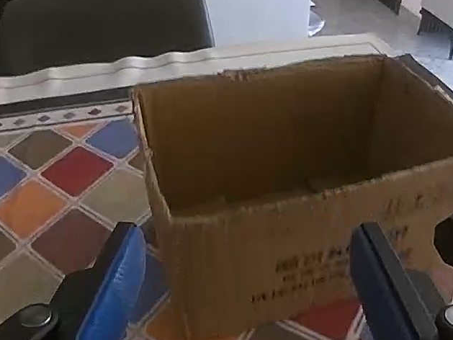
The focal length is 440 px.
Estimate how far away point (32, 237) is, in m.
0.392
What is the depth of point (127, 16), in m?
0.717
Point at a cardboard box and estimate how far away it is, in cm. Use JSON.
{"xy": [266, 169], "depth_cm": 42.1}
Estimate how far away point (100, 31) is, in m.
0.706
